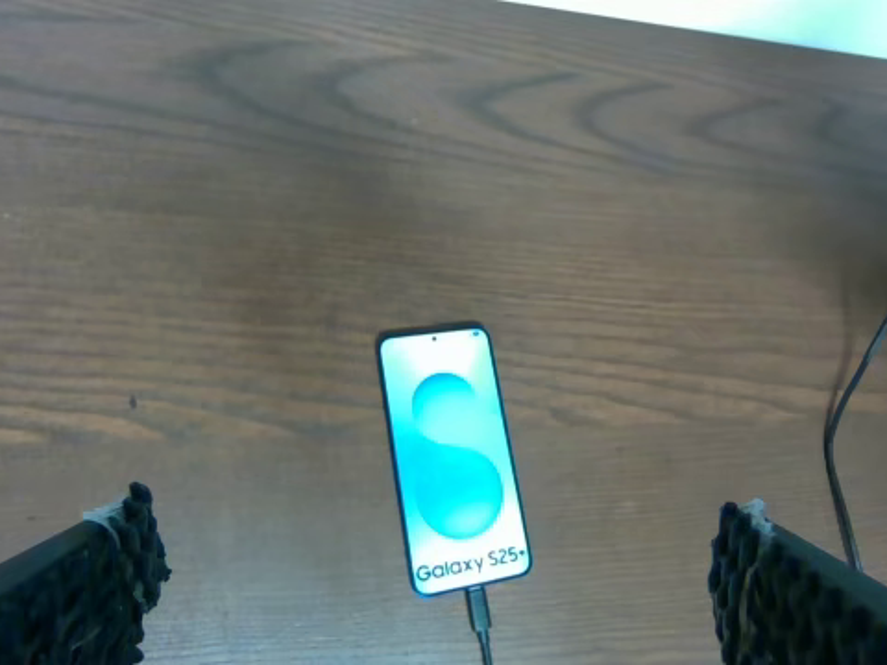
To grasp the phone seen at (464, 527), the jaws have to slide right.
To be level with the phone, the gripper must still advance 20 centimetres.
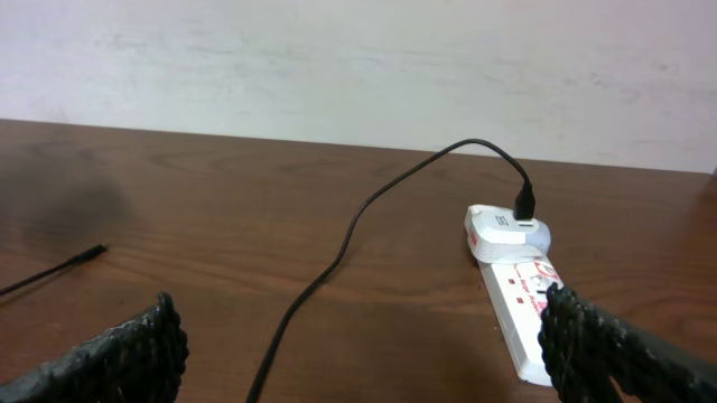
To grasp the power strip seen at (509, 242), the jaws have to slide right.
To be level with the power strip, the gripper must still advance 21 centimetres.
